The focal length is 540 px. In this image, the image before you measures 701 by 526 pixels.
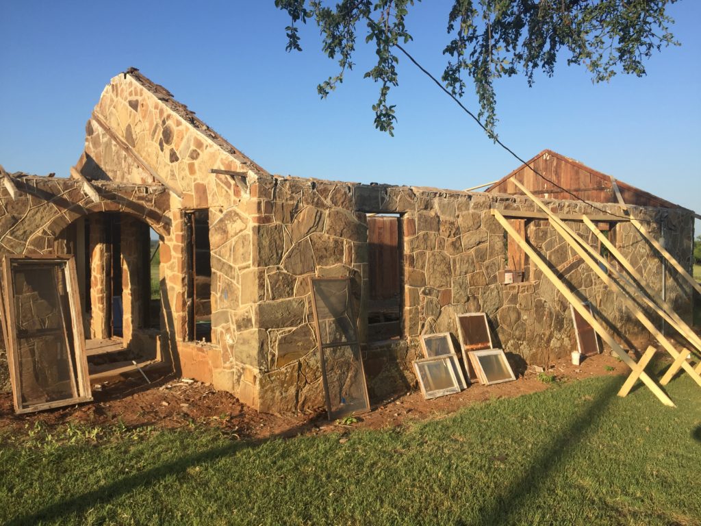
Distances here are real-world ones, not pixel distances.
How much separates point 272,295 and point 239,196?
1.25 meters

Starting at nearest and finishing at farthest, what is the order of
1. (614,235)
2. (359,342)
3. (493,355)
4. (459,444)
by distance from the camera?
1. (459,444)
2. (359,342)
3. (493,355)
4. (614,235)

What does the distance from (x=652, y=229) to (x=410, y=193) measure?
674 cm

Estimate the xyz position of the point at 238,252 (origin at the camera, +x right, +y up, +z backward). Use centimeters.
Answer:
(-132, 12, -639)

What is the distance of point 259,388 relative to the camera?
614 centimetres

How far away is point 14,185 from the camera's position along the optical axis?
6.26 m

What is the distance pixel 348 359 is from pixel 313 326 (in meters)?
0.60

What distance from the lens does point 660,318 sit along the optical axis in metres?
11.7

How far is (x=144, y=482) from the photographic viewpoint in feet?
14.0

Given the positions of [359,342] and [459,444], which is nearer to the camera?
[459,444]

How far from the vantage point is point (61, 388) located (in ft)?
20.1

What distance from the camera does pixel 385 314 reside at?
11.3 m

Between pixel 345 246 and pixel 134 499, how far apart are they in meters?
3.78

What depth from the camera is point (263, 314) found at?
6.16 metres

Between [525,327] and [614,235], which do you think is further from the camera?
[614,235]

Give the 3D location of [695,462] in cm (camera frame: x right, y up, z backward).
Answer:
(328, -190, -517)

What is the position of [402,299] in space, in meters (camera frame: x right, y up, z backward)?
(0.72, -0.51, -7.58)

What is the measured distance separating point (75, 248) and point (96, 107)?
96.2 inches

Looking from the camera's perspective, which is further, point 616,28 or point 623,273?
point 623,273

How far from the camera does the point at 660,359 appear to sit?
33.2ft

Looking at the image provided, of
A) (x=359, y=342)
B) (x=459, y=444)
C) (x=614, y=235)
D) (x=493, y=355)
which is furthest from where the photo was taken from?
(x=614, y=235)

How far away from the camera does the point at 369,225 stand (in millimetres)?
14094

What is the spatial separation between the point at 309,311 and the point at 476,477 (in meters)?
2.76
